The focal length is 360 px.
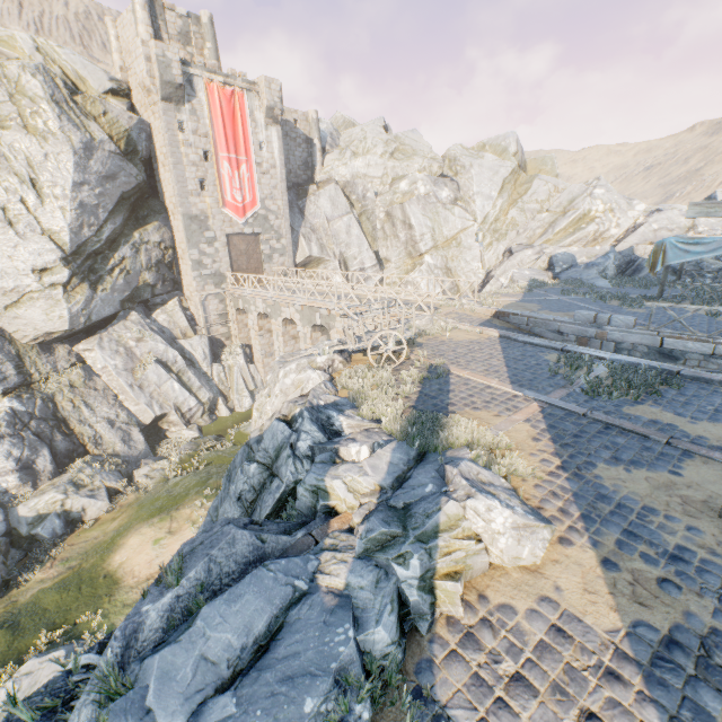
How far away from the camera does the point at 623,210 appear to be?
28.4 metres

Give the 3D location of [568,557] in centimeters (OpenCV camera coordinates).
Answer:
(258, 246, 450)

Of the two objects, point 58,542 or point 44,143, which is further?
point 44,143

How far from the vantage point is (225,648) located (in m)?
3.41

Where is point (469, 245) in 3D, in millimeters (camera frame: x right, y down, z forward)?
(10027, -10650, 33250)

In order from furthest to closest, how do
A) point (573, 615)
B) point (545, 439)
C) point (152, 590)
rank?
1. point (545, 439)
2. point (152, 590)
3. point (573, 615)

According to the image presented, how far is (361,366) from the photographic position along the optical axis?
10.3 m

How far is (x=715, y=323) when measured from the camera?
47.2ft

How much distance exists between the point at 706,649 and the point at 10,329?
28.1 meters

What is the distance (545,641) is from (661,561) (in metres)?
2.03

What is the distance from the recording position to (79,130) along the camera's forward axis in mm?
20281

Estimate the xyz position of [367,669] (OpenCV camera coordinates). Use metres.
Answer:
(0.06, 2.93, 3.43)

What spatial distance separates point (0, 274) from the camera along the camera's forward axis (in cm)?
1884

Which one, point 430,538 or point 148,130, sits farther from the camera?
point 148,130

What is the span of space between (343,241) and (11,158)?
22696 mm

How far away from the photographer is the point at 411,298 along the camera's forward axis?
20859 mm

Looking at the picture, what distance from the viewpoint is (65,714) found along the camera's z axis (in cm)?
349

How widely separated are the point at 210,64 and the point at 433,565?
103 feet

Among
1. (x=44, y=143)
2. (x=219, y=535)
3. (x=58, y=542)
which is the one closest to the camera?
(x=219, y=535)

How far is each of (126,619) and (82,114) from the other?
27.7m

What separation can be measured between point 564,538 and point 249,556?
161 inches

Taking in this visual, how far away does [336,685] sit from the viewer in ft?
9.87

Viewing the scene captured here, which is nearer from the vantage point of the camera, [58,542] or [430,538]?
[430,538]
